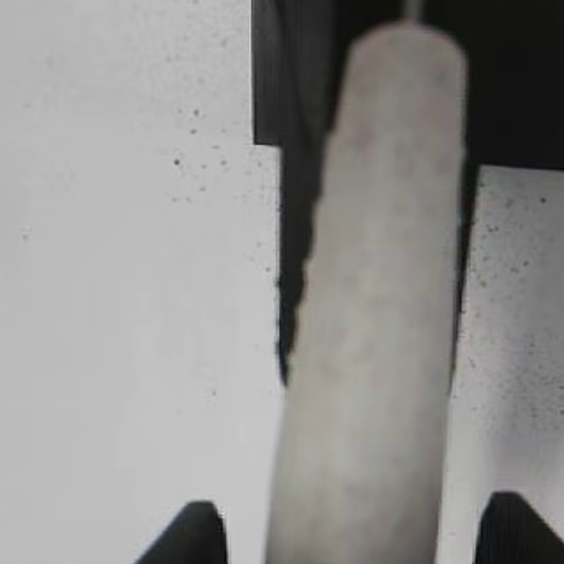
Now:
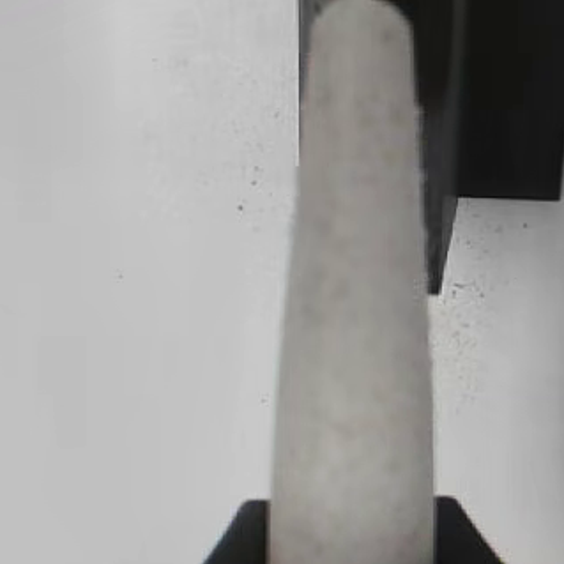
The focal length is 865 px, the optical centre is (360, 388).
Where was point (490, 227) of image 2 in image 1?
[499, 200]
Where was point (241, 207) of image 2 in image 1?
[178, 161]
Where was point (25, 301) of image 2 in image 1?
out of view
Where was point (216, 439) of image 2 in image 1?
[154, 436]
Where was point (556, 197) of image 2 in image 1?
out of view
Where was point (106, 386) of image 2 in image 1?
[16, 371]
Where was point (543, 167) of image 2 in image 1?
out of view
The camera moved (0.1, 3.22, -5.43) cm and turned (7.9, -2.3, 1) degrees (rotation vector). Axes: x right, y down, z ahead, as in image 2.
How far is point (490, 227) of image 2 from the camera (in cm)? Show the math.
Same point in image 1: (499, 200)
Lens distortion: small
Without the rotation = (499, 200) rotated by (-7.9, 2.3, -1) degrees = (529, 318)
Parallax in y = 318 - 227 = 91 px
Pixels from centre = 318 - 388 = -70 px
Depth = (focal length × move down - pixels from centre × move ahead) / parallax = (865 × 3.22 - (-70) × (-5.43)) / 91 = (2785.3 - 380.1) / 91 = 2405.2 / 91 = 26.4 cm
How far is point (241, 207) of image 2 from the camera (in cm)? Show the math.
Same point in image 1: (178, 161)
Lens distortion: small
Without the rotation = (178, 161) rotated by (-7.9, 2.3, -1) degrees = (215, 289)
Parallax in y = 289 - 207 = 82 px
Pixels from centre = 289 - 388 = -99 px
Depth = (focal length × move down - pixels from centre × move ahead) / parallax = (865 × 3.22 - (-99) × (-5.43)) / 82 = (2785.3 - 537.57) / 82 = 2247.73 / 82 = 27.4 cm
